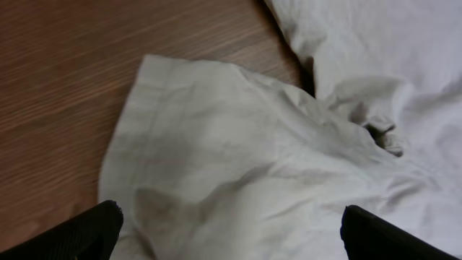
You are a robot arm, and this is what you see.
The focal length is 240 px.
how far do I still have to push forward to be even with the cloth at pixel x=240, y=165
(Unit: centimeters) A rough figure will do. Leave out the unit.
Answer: 13
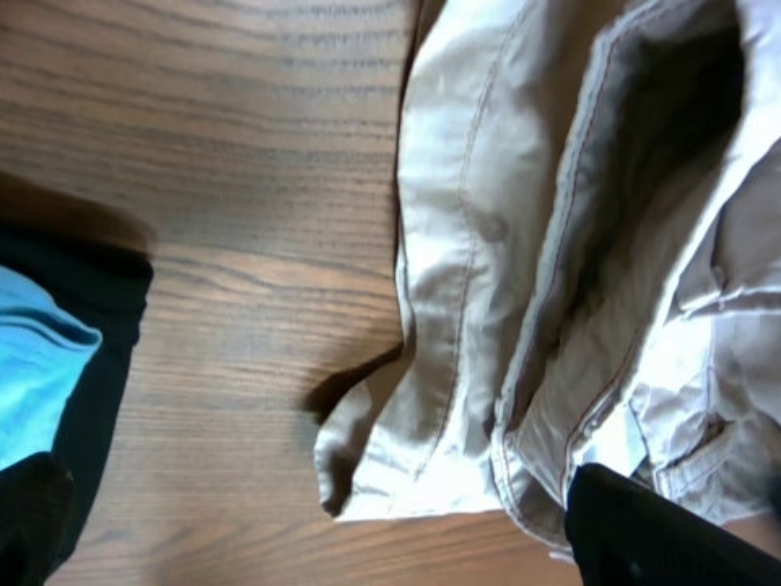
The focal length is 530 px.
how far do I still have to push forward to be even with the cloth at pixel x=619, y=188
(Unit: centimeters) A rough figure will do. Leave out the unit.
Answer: 12
